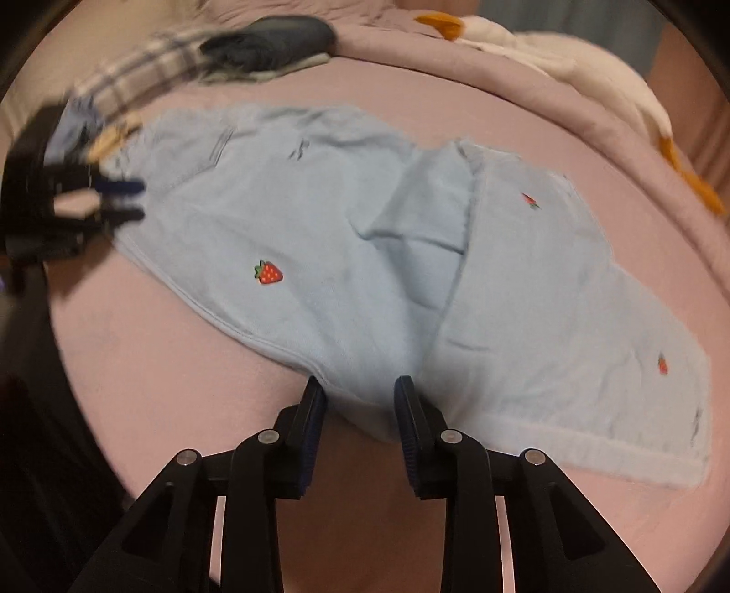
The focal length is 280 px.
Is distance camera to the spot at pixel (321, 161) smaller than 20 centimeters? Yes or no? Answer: yes
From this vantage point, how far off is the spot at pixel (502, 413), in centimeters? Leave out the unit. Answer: 10.7
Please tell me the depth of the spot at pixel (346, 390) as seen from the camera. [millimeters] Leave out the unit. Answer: 108
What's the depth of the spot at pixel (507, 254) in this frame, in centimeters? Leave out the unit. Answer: 13.7
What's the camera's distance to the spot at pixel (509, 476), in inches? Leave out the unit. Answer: 2.4
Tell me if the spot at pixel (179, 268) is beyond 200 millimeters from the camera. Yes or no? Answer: no
